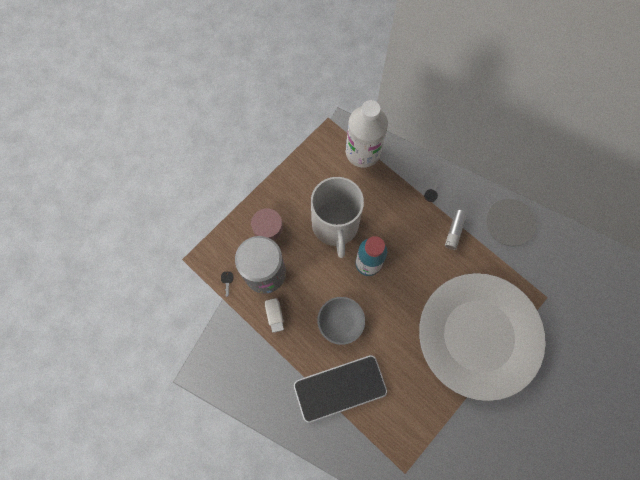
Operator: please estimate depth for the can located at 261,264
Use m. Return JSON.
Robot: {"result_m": 0.813}
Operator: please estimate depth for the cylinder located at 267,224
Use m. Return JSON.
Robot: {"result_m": 0.919}
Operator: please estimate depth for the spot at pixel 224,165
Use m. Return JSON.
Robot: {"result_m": 1.683}
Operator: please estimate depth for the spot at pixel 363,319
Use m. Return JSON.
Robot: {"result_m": 0.881}
